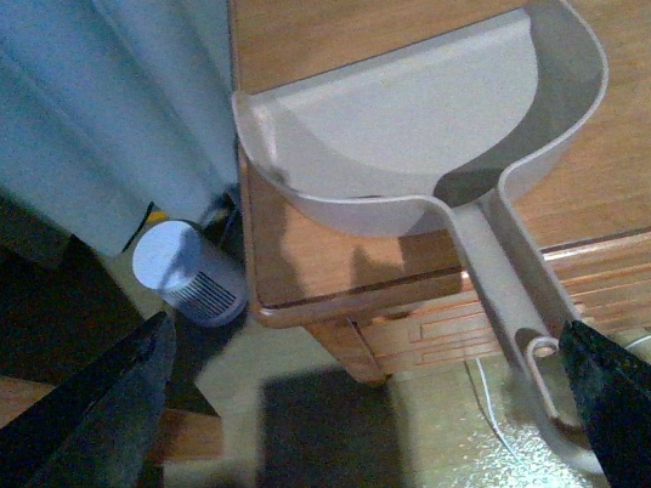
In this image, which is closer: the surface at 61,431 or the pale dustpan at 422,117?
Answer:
The surface at 61,431 is the nearer one.
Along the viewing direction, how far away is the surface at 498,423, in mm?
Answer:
688 mm, roughly.
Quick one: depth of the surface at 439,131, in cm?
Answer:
I'd estimate 32.9 cm.
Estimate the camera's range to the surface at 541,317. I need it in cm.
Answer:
About 19.1 cm.
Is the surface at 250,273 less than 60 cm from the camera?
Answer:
yes
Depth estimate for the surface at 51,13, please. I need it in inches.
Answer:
Around 18.4 in.
